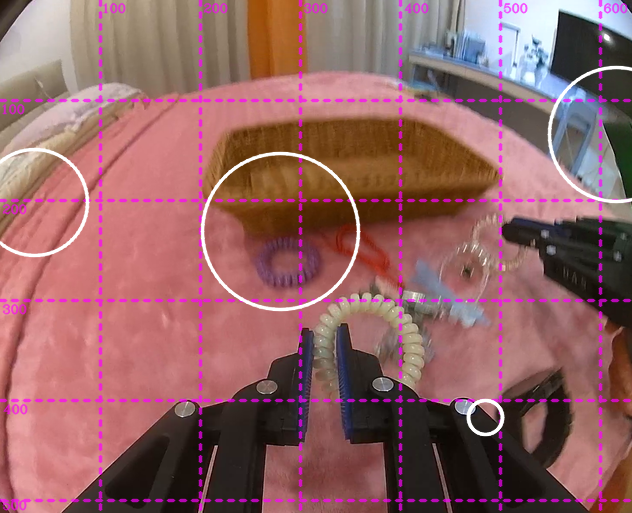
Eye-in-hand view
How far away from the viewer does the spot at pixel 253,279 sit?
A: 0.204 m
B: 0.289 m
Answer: A
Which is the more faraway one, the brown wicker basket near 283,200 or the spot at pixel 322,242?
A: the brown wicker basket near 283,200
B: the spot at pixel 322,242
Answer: B
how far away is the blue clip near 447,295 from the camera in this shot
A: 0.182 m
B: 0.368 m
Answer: A
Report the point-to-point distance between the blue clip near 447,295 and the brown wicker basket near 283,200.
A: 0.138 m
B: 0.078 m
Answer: A
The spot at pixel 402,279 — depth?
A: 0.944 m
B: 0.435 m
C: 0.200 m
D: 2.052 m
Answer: C
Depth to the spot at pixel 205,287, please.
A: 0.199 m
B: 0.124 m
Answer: A
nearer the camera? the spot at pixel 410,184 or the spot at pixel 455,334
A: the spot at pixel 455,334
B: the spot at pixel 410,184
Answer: A
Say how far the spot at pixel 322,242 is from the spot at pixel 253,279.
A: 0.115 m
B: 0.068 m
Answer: B
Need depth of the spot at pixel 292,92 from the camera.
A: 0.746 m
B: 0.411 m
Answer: A
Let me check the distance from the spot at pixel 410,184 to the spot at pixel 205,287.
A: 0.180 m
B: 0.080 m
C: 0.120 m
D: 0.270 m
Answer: A
